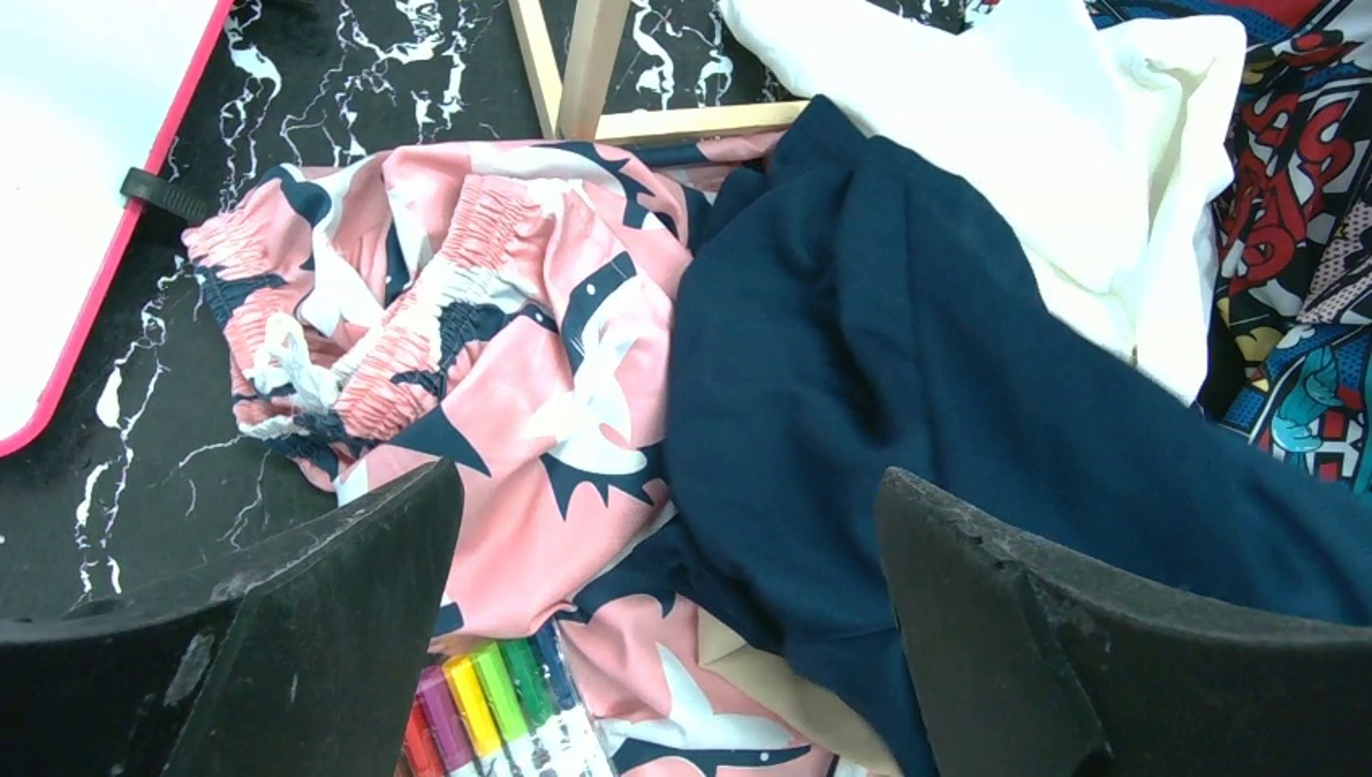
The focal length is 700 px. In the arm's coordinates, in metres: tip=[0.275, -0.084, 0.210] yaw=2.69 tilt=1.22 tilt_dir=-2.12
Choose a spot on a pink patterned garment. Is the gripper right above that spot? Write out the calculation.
Pink patterned garment: pixel (440, 279)
Spot straight below the gripper: (568, 554)
Offset right in the image ≈ -0.062 m
Offset up in the image ≈ 0.105 m
Image right, in the arm's axes = (cos(yaw), sin(yaw)) = (cos(2.69), sin(2.69)) = (-0.900, 0.436)
Image up, in the arm's axes = (-sin(yaw), cos(yaw)) = (-0.436, -0.900)
Move = offset right × image right + offset up × image up = -0.062 × (-0.900, 0.436) + 0.105 × (-0.436, -0.900) = (0.010, -0.122) m
New position = tip + move = (0.275, -0.084) + (0.010, -0.122) = (0.285, -0.206) m
Distance to move = √(0.010² + (-0.122)²) = 0.122 m
Lined up (within 0.02 m)? 0.122 ≥ 0.02, so no
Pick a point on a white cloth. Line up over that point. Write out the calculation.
White cloth: pixel (1073, 114)
Spot straight below the gripper: (568, 554)
Offset right in the image ≈ 0.241 m
Offset up in the image ≈ 0.223 m
Image right, in the arm's axes = (cos(yaw), sin(yaw)) = (cos(2.69), sin(2.69)) = (-0.900, 0.436)
Image up, in the arm's axes = (-sin(yaw), cos(yaw)) = (-0.436, -0.900)
Move = offset right × image right + offset up × image up = 0.241 × (-0.900, 0.436) + 0.223 × (-0.436, -0.900) = (-0.314, -0.096) m
New position = tip + move = (0.275, -0.084) + (-0.314, -0.096) = (-0.039, -0.180) m
Distance to move = √((-0.314)² + (-0.096)²) = 0.328 m
Lined up already (within 0.02 m)? 0.328 ≥ 0.02, so no
